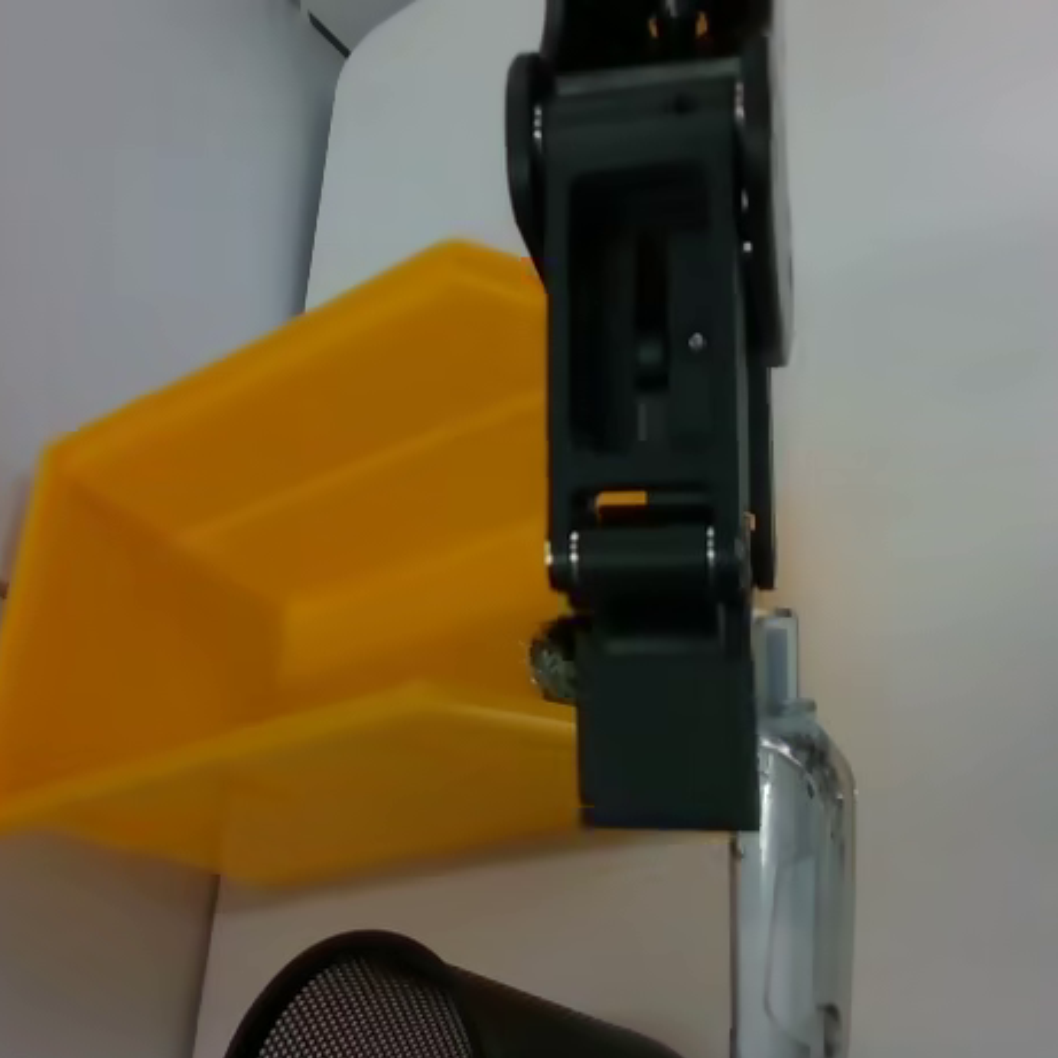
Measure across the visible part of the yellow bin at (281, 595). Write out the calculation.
Actual size ≈ 17.9 cm
Opposite edges: (234, 353), (271, 882)
Size in pixels = √((271 - 234)² + (882 - 353)²) = 530 px
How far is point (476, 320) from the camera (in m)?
0.40
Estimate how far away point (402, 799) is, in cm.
38.7
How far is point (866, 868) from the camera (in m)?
0.36
